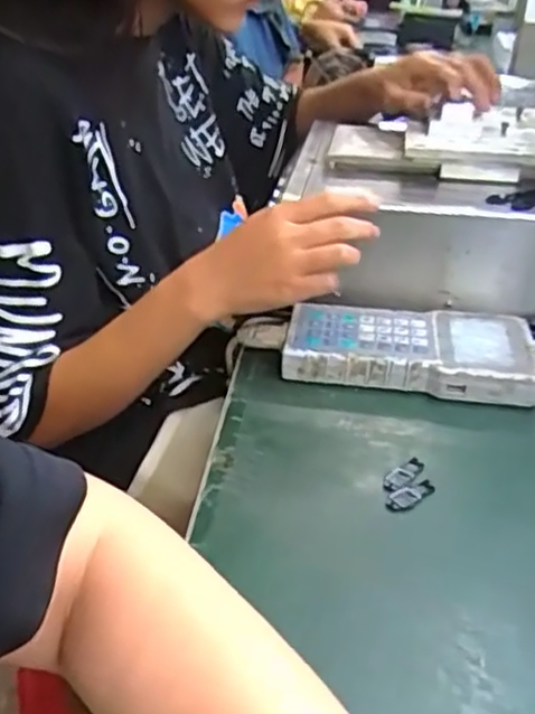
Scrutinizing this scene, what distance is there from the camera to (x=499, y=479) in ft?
1.740

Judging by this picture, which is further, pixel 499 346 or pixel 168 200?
pixel 168 200

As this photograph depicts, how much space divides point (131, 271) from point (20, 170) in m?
0.174

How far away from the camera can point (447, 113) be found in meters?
0.735

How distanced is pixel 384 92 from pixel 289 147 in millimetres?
219

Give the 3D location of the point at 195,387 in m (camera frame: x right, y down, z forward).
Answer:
(-0.081, 0.035, 0.848)

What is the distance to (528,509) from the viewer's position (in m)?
0.501

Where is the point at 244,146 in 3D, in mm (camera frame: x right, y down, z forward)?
(-31, -271, 1010)

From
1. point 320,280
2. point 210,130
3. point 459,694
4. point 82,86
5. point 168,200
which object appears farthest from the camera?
point 210,130

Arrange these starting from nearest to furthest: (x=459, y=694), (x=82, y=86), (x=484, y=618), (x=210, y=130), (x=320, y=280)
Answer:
1. (x=459, y=694)
2. (x=484, y=618)
3. (x=320, y=280)
4. (x=82, y=86)
5. (x=210, y=130)

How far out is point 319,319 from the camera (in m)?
0.664

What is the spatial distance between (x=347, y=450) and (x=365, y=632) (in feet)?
0.529

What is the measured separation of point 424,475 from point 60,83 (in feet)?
1.413

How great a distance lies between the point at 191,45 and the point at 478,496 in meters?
0.596

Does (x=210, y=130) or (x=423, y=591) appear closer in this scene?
(x=423, y=591)

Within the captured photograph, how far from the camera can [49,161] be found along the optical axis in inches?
24.71

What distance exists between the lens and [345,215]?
602mm

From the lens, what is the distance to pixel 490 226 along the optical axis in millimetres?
668

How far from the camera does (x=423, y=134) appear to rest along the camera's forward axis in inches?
28.91

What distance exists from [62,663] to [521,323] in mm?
502

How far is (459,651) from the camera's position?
0.408m

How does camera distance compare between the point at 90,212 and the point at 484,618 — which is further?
the point at 90,212

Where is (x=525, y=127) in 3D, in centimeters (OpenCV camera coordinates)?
(24.7, -22.0, 77.1)
